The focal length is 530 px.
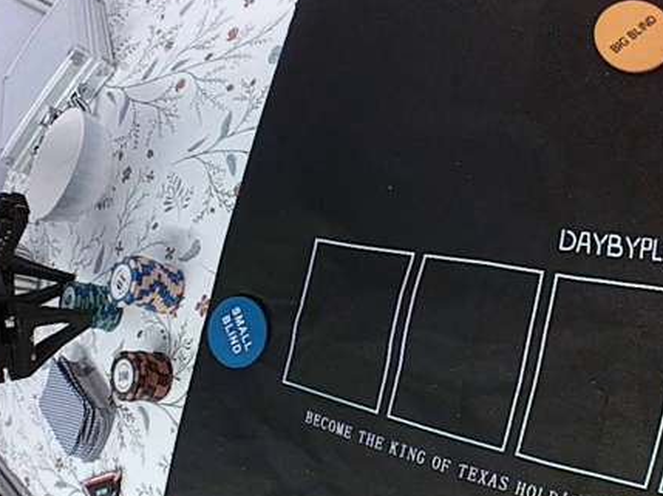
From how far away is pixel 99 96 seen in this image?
594mm

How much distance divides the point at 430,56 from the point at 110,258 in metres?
0.352

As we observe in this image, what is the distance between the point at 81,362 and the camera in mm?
480

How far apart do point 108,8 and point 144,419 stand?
580 mm

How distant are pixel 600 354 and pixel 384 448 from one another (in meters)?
0.130

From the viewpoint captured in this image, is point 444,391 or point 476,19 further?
point 476,19

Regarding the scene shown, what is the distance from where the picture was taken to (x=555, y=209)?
26.0 centimetres

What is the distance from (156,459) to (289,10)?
1.292 feet

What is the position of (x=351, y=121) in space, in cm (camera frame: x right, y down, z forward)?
(1.4, -8.5, 34.9)

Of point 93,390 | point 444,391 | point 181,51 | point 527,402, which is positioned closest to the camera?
point 527,402

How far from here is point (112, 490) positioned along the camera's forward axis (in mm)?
405

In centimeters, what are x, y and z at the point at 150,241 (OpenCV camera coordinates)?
(-16.1, -0.6, 45.3)

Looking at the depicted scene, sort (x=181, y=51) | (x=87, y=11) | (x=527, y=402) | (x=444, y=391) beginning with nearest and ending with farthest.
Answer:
1. (x=527, y=402)
2. (x=444, y=391)
3. (x=181, y=51)
4. (x=87, y=11)

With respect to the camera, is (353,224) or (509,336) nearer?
(509,336)

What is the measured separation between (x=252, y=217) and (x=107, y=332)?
20.4 centimetres

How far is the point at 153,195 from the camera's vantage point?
468mm

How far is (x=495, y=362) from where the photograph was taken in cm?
26.0

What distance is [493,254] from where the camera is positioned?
0.903ft

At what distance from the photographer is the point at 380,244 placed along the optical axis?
1.034 feet

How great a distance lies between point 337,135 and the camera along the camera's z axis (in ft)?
1.159

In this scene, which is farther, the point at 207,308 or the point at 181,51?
the point at 181,51

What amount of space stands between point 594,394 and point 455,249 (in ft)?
0.360

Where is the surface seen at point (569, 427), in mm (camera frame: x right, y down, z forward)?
(116, 87, 229)
